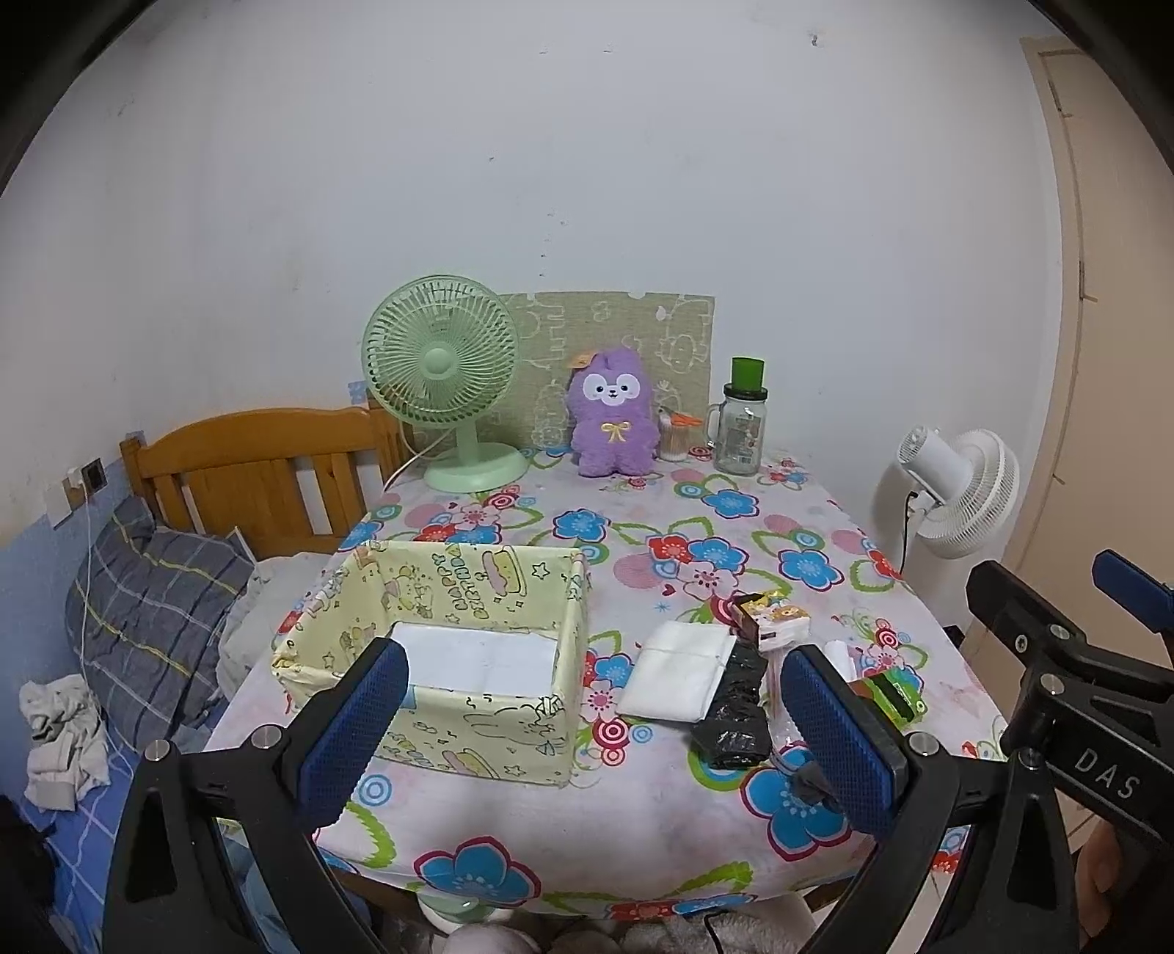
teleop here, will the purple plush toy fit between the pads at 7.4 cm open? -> No
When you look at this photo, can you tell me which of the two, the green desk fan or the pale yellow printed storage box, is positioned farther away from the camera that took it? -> The green desk fan, it's more distant.
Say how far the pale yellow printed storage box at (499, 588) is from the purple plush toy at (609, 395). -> Best guess: 42.6 cm.
